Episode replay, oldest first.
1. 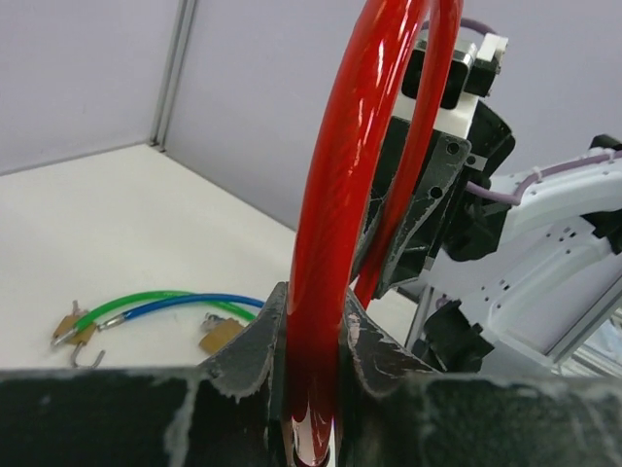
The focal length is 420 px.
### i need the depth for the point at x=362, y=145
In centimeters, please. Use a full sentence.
The point at x=362, y=145 sits 8.4 cm from the camera.

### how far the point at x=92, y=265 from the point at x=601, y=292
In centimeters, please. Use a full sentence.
The straight-line distance between the point at x=92, y=265 and the point at x=601, y=292 is 88.1 cm.

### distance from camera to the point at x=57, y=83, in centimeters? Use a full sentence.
In this image, the depth of the point at x=57, y=83 is roughly 72.6 cm.

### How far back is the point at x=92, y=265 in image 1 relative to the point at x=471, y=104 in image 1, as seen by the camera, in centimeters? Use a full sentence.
Behind the point at x=471, y=104 in image 1, at a greater camera distance, sits the point at x=92, y=265 in image 1, by 31.0 cm.

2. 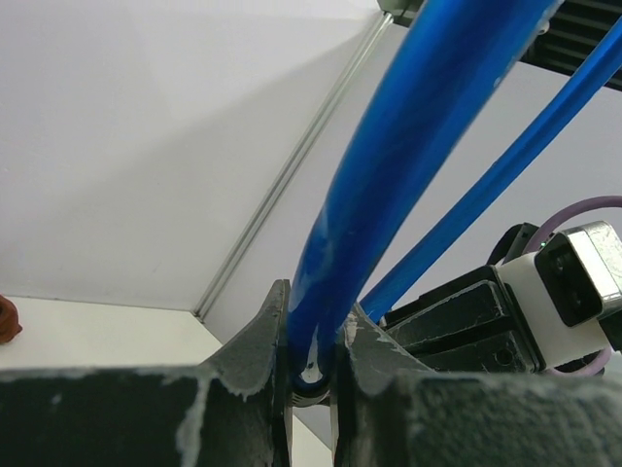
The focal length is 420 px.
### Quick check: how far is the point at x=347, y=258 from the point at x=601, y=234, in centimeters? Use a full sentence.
From the point at x=347, y=258 to the point at x=601, y=234 it is 17.0 cm.

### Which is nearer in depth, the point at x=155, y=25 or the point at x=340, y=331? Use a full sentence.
The point at x=155, y=25 and the point at x=340, y=331 differ in depth, and the closer of them is the point at x=340, y=331.

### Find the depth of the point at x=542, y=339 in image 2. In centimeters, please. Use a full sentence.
The camera sees the point at x=542, y=339 in image 2 at a depth of 21.6 cm.

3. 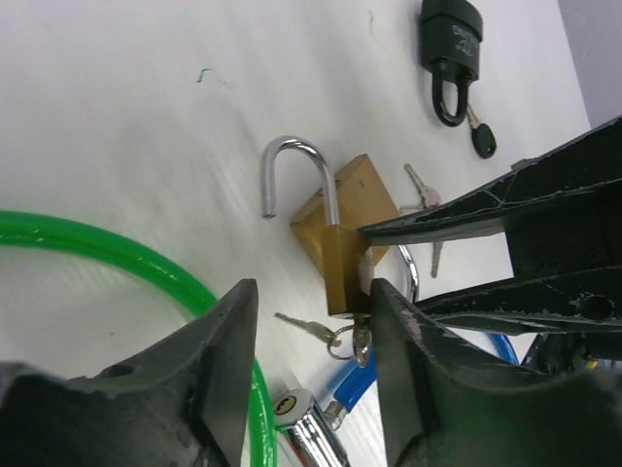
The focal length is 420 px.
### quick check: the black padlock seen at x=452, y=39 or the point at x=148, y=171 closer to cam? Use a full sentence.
Of the black padlock seen at x=452, y=39 and the point at x=148, y=171, nearest the camera position is the point at x=148, y=171.

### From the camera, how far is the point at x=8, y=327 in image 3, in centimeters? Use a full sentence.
The camera sees the point at x=8, y=327 in image 3 at a depth of 14.3 cm.

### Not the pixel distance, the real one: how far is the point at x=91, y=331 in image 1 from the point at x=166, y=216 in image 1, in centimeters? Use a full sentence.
Measured point to point, the point at x=91, y=331 in image 1 and the point at x=166, y=216 in image 1 are 30.2 cm apart.

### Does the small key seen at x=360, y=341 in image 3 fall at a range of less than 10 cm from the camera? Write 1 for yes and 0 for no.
0

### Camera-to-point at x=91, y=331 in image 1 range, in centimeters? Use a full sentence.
The depth of the point at x=91, y=331 in image 1 is 50.2 cm.

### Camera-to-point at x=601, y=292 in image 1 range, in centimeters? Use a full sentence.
The distance from the camera to the point at x=601, y=292 in image 1 is 77.8 cm.

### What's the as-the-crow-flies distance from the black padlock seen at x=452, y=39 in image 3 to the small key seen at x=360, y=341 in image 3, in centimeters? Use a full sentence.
The black padlock seen at x=452, y=39 in image 3 and the small key seen at x=360, y=341 in image 3 sit about 23.7 cm from each other.

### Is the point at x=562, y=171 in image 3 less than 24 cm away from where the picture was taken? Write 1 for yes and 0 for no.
1

